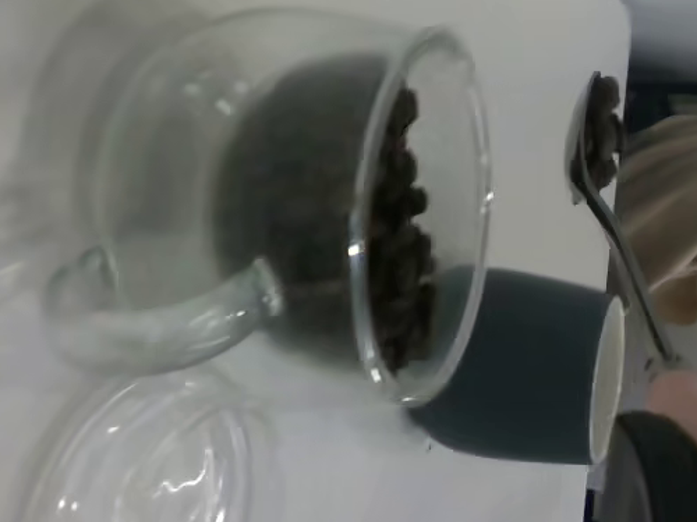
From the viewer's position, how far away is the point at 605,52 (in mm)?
753

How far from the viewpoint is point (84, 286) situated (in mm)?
212

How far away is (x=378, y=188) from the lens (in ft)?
0.652

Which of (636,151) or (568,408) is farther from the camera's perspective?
(636,151)

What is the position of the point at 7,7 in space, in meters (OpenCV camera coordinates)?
(-0.071, -0.053, 0.184)

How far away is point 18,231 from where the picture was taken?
193 millimetres

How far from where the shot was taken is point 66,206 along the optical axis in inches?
8.02

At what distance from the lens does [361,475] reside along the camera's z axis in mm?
375

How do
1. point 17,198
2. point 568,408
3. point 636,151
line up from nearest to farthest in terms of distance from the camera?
point 17,198, point 568,408, point 636,151

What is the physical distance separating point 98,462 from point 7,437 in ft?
0.105

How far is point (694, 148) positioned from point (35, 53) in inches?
41.36

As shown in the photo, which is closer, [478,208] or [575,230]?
[478,208]

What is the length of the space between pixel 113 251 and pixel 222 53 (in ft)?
0.217

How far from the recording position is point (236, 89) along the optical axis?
9.63 inches

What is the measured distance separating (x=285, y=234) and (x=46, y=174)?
0.205ft

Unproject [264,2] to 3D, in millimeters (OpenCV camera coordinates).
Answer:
(-26, -80, 268)

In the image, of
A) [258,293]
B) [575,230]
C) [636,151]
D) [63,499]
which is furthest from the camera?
[636,151]

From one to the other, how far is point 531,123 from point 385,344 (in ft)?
1.318

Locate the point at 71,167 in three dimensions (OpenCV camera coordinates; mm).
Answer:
(-65, -22, 204)

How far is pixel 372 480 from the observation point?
15.22 inches

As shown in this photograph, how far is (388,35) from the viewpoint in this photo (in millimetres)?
353

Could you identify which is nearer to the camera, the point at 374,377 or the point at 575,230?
the point at 374,377
